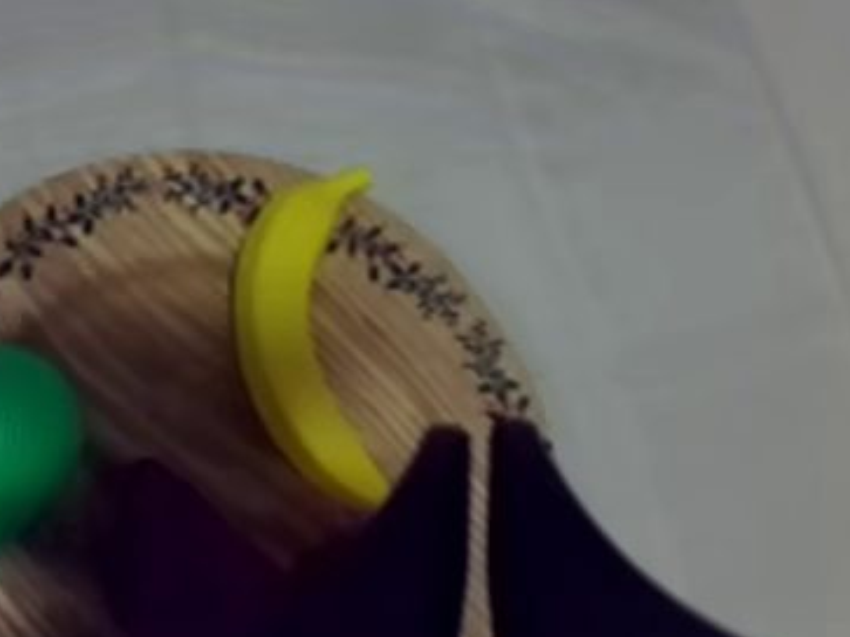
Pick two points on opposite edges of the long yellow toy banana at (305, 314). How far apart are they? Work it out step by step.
True size ≈ 12.2 cm
Opposite edges: (298, 184), (316, 484)
Size in pixels = sqrt((316 - 298)^2 + (484 - 184)^2) = 301 px
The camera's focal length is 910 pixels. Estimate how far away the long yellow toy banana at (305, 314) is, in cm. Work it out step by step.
Distance = focal length * true size / size in pixels = 910 * 12.2 / 301 = 36.9 cm
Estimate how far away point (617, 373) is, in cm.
44.7
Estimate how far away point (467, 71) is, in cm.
45.8
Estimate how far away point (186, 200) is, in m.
0.373
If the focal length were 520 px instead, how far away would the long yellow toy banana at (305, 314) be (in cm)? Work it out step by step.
Distance = focal length * true size / size in pixels = 520 * 12.2 / 301 = 21.1 cm
